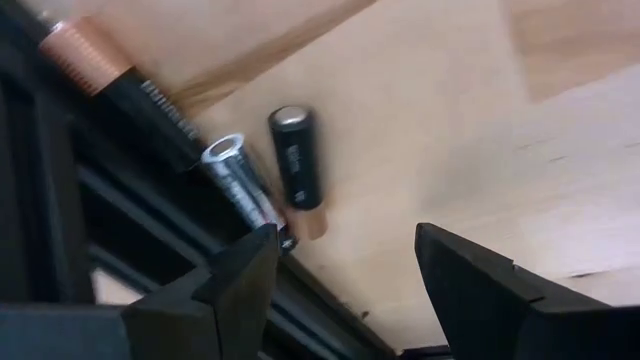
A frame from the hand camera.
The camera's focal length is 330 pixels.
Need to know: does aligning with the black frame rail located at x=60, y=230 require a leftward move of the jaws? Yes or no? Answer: yes
